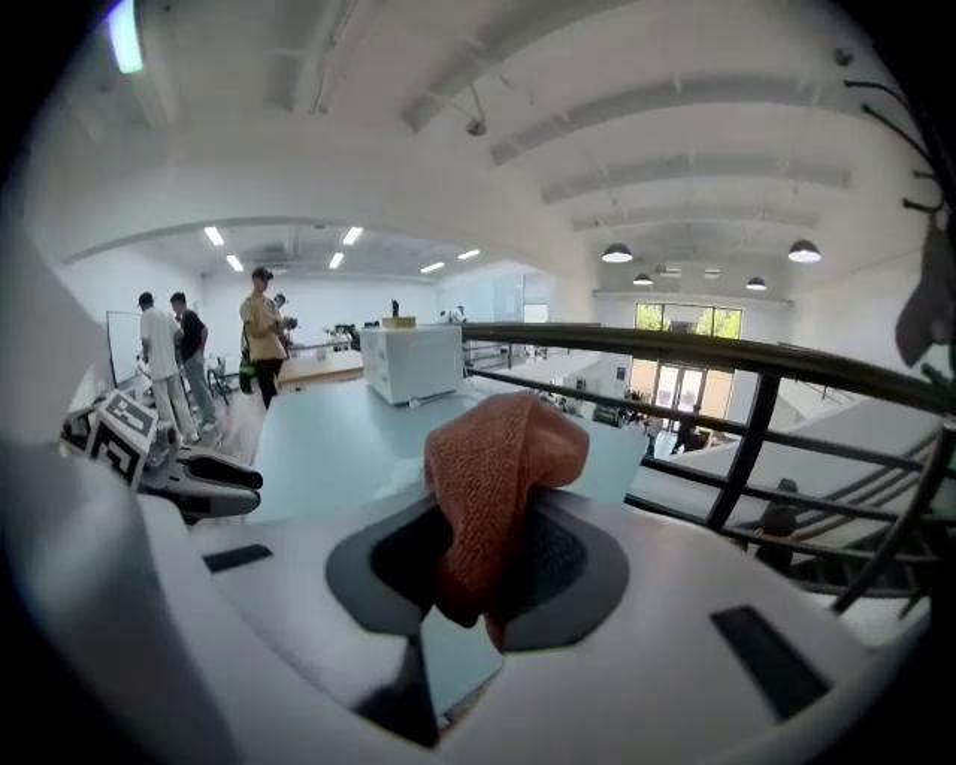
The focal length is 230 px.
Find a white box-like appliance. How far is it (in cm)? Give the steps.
Position in the image: (407, 365)
Edge pixels: (411, 329), (413, 397)
Apparent size = √((413 - 411)² + (397 - 329)²) = 68 px
True size ≈ 23.6 cm
Depth = focal length · true size / apparent size = 230 · 23.6 / 68 = 79.8 cm
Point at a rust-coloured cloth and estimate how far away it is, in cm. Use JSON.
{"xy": [513, 444], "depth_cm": 8.4}
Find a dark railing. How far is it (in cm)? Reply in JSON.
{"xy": [668, 344], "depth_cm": 51.1}
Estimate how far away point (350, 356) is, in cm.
203.0
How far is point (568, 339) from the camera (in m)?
0.725
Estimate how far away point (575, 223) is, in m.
4.494
